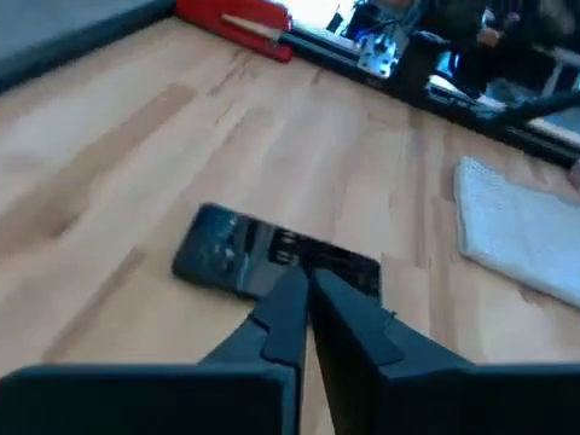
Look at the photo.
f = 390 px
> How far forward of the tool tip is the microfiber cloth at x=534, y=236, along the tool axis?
The gripper's remaining advance to be level with the microfiber cloth at x=534, y=236 is 28.5 cm.
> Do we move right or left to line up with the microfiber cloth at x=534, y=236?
Relative to my fingers, the microfiber cloth at x=534, y=236 is on my right.
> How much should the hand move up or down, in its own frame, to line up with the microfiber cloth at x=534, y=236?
The TCP, moving up or down in the gripper's frame to center on the microfiber cloth at x=534, y=236, needs to go 9.9 cm down.
